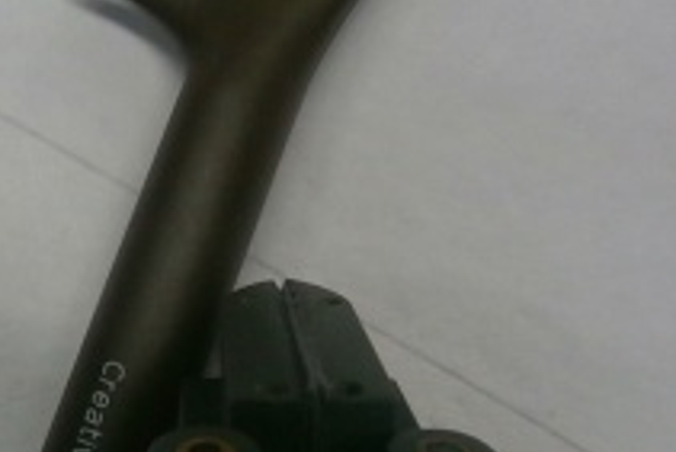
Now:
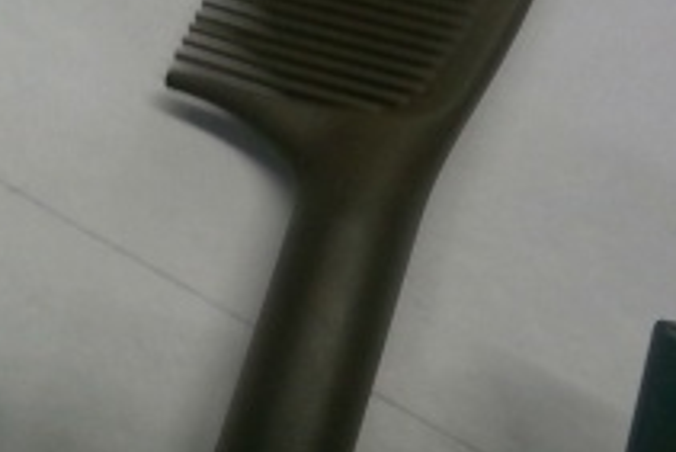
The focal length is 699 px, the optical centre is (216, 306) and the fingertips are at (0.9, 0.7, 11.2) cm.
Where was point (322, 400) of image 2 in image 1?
[188, 250]
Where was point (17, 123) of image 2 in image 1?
out of view
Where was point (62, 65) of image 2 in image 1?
out of view
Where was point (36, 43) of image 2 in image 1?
out of view
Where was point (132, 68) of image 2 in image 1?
out of view
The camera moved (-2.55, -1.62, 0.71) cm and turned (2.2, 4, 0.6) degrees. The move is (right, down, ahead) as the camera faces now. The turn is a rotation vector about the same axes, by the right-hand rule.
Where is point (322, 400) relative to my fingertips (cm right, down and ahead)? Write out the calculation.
Match in image 1: (188, 250)
Lens distortion: small
Corrected for the turn = (188, 250) rotated by (-2.2, -4, -0.6) degrees = (139, 277)
Shift in x = 139 − 322 = -183 px
Pixels from centre = 139 − 216 = -77 px
Depth = (focal length × move right − pixels from centre × move ahead) ÷ shift = (699 × (-2.55) − (-77) × 0.71) ÷ (-183) = (-1782.45 − (-54.67)) ÷ (-183) = -1727.78 ÷ (-183) = 9.4 cm
Right of the camera = (x − centre x) × depth ÷ focal length = (322 − 216) × 9.4 ÷ 699 = 1.4 cm
Down from the camera = (y − centre y) × depth ÷ focal length = (400 − 306) × 9.4 ÷ 699 = 1.3 cm
Offset = (right, down, depth) − fingertips = (1.4, 1.3, 9.4) − (0.9, 0.7, 11.2) = (0.5, 0.6, -1.8) cm
Would the fingertips close on that exact spot? yes
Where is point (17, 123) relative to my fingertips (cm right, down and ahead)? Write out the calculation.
Match in image 1: out of view, so can't triangulate
Depth by eye ≈ 11.8 cm
Right of the camera = (x − centre x) × depth ÷ focal length = (17 − 216) × 11.8 ÷ 699 = -3.4 cm
Down from the camera = (y − centre y) × depth ÷ focal length = (123 − 306) × 11.8 ÷ 699 = -3.1 cm
Offset = (right, down, depth) − fingertips = (-3.4, -3.1, 11.8) − (0.9, 0.7, 11.2) = (-4.3, -3.8, 0.6) cm
Would the fingertips close on that exact spot? no
